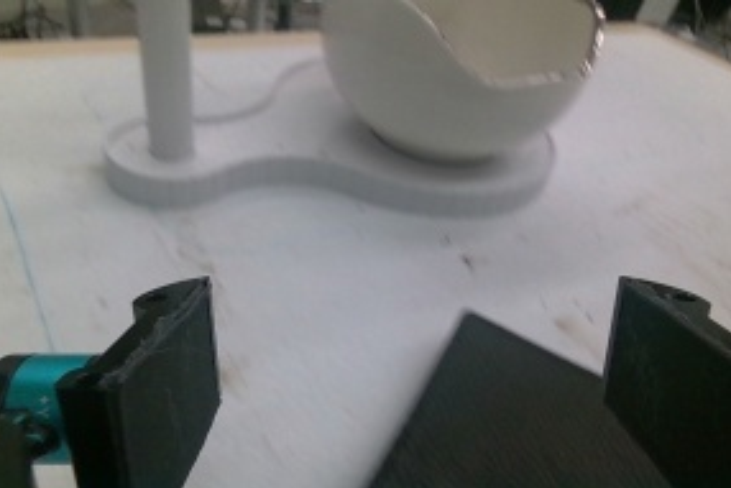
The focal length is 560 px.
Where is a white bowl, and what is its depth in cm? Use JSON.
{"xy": [458, 72], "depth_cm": 22.8}
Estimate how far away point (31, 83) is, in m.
0.306
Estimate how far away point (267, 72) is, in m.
0.350
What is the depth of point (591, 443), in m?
0.171
